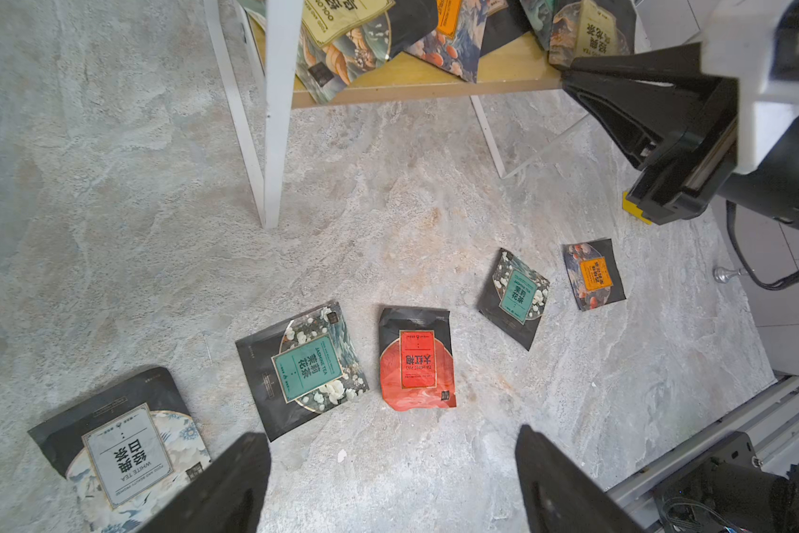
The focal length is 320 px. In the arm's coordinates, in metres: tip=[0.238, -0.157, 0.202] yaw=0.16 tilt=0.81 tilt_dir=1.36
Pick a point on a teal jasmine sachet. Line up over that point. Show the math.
Teal jasmine sachet: at (305, 368)
Where the gripper would land: (314, 390)
Gap right in the picture: about -0.009 m
Gap up in the picture: about 0.016 m
Picture right, in the arm's axes = (cos(yaw), sin(yaw)) = (cos(0.16), sin(0.16)) = (0.987, 0.159)
Picture up, in the arm's axes = (-sin(yaw), cos(yaw)) = (-0.159, 0.987)
Move = gap right * picture right + gap up * picture up = -0.009 * (0.987, 0.159) + 0.016 * (-0.159, 0.987) = (-0.011, 0.014) m
Target = tip + move = (0.238, -0.157) + (-0.011, 0.014) = (0.227, -0.143) m
Length of the move = sqrt((-0.011)^2 + 0.014^2) = 0.018 m
Lined up to begin with (within 0.02 m)? 0.018 < 0.02, so yes
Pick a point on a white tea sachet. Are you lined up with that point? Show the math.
White tea sachet: at (125, 451)
Where the gripper would land: (314, 390)
Gap right in the picture: about -0.123 m
Gap up in the picture: about -0.034 m
Picture right, in the arm's axes = (cos(yaw), sin(yaw)) = (cos(0.16), sin(0.16)) = (0.987, 0.159)
Picture up, in the arm's axes = (-sin(yaw), cos(yaw)) = (-0.159, 0.987)
Move = gap right * picture right + gap up * picture up = -0.123 * (0.987, 0.159) + (-0.034) * (-0.159, 0.987) = (-0.116, -0.053) m
Target = tip + move = (0.238, -0.157) + (-0.116, -0.053) = (0.122, -0.210) m
Length of the move = sqrt((-0.116)^2 + (-0.053)^2) = 0.128 m
Lined up (within 0.02 m)? 0.128 >= 0.02, so no
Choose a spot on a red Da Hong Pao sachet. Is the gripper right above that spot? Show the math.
Red Da Hong Pao sachet: at (418, 359)
Where the gripper would land: (314, 390)
Gap right in the picture: about 0.094 m
Gap up in the picture: about 0.022 m
Picture right, in the arm's axes = (cos(yaw), sin(yaw)) = (cos(0.16), sin(0.16)) = (0.987, 0.159)
Picture up, in the arm's axes = (-sin(yaw), cos(yaw)) = (-0.159, 0.987)
Move = gap right * picture right + gap up * picture up = 0.094 * (0.987, 0.159) + 0.022 * (-0.159, 0.987) = (0.089, 0.037) m
Target = tip + move = (0.238, -0.157) + (0.089, 0.037) = (0.327, -0.120) m
Length of the move = sqrt(0.089^2 + 0.037^2) = 0.096 m
Lined up (within 0.02 m)? 0.096 >= 0.02, so no
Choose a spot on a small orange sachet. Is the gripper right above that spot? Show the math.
Small orange sachet: at (593, 274)
Where the gripper would land: (314, 390)
Gap right in the picture: about 0.343 m
Gap up in the picture: about 0.121 m
Picture right, in the arm's axes = (cos(yaw), sin(yaw)) = (cos(0.16), sin(0.16)) = (0.987, 0.159)
Picture up, in the arm's axes = (-sin(yaw), cos(yaw)) = (-0.159, 0.987)
Move = gap right * picture right + gap up * picture up = 0.343 * (0.987, 0.159) + 0.121 * (-0.159, 0.987) = (0.319, 0.174) m
Target = tip + move = (0.238, -0.157) + (0.319, 0.174) = (0.557, 0.017) m
Length of the move = sqrt(0.319^2 + 0.174^2) = 0.363 m
Lined up (within 0.02 m)? 0.363 >= 0.02, so no
